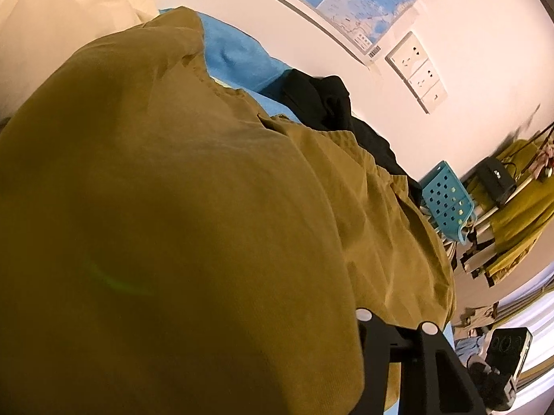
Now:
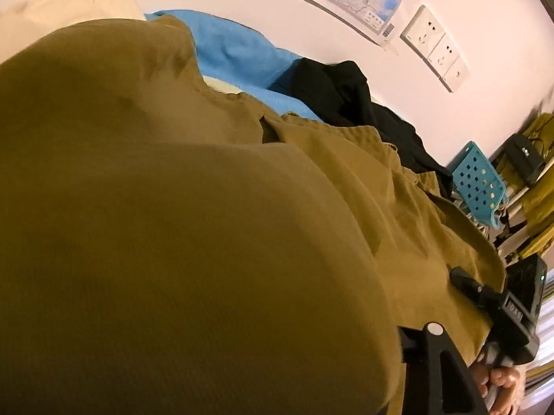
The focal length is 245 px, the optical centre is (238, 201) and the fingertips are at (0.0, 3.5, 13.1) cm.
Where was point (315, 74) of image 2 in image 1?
[303, 85]
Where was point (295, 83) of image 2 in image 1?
[284, 92]
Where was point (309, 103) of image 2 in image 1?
[296, 110]
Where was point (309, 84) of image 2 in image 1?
[297, 93]
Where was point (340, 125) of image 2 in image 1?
[321, 130]
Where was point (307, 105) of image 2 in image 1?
[294, 112]
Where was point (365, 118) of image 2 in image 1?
[344, 129]
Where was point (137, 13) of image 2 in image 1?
[153, 7]
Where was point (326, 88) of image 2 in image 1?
[312, 99]
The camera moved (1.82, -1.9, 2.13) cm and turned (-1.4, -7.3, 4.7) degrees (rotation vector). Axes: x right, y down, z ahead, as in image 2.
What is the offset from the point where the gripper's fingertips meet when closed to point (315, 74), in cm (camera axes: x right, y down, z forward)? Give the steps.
Match in image 1: (303, 85)
Lens distortion: too large to triangulate
Estimated depth ≈ 27.8 cm
Right of the camera ≈ 10.1 cm
Down from the camera ≈ -16.5 cm
From the fingertips = (right, down, depth) − fingertips = (10.1, -16.5, 27.8) − (0.0, 3.5, 13.1) = (10.1, -20.0, 14.7) cm
Is that point where the fingertips would close? no
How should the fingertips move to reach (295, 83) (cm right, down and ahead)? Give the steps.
Match in image 1: (284, 92)
Lens distortion: too large to triangulate
Estimated depth ≈ 29.1 cm
Right of the camera ≈ 7.6 cm
Down from the camera ≈ -15.6 cm
From the fingertips = (right, down, depth) − fingertips = (7.6, -15.6, 29.1) − (0.0, 3.5, 13.1) = (7.6, -19.1, 16.0) cm
Is that point where the fingertips would close? no
